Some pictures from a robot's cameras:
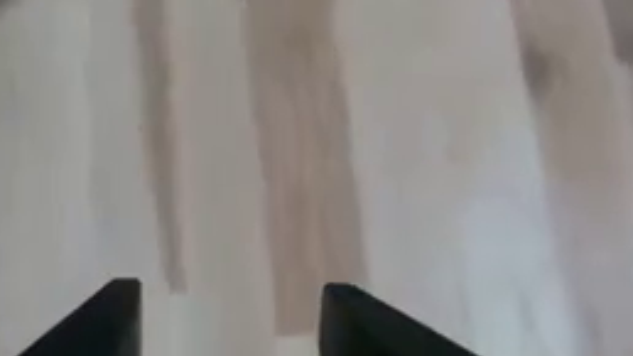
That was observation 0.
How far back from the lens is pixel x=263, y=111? The photo places pixel x=263, y=111 at a depth of 41.2cm.
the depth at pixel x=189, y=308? From where the picture was taken, pixel x=189, y=308 is about 38.8cm away.
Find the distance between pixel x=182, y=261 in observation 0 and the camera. The camera is separated from pixel x=182, y=261 in observation 0 by 39.3cm.
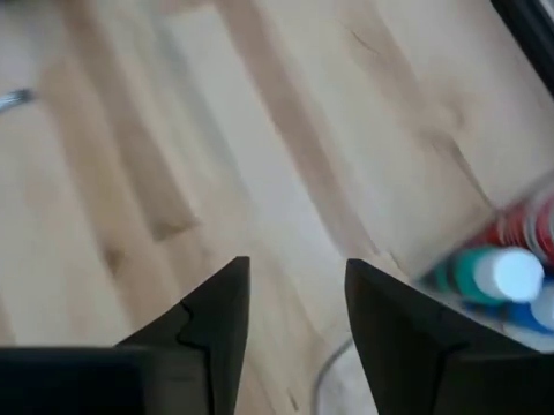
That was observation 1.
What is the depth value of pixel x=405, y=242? Pixel x=405, y=242 appears at a camera distance of 30.6cm.
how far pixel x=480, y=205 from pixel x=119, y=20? In the real scene, pixel x=480, y=205 and pixel x=119, y=20 are separated by 35.5cm, point to point.
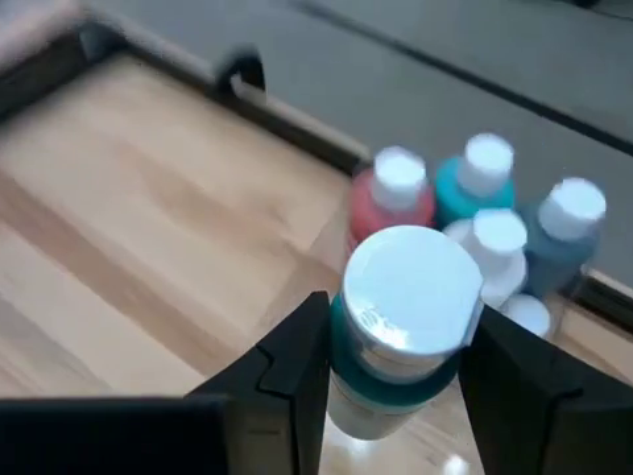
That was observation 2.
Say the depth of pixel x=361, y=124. Pixel x=361, y=124 is at a depth of 174.6cm.
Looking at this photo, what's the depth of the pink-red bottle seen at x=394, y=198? The pink-red bottle seen at x=394, y=198 has a depth from the camera of 22.7cm.
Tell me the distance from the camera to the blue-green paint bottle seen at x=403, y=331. From the lens, the blue-green paint bottle seen at x=403, y=331 is about 7.9cm away.
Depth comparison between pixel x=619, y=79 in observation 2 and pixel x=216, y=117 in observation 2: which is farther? Ranking pixel x=619, y=79 in observation 2 and pixel x=216, y=117 in observation 2 by depth, the farther comes out as pixel x=619, y=79 in observation 2.
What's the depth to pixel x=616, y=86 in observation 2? From where the picture was taken, pixel x=616, y=86 in observation 2 is about 187.5cm away.
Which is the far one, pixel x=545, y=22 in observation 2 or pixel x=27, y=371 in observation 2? Checking pixel x=545, y=22 in observation 2 against pixel x=27, y=371 in observation 2, the farther from the camera turns out to be pixel x=545, y=22 in observation 2.
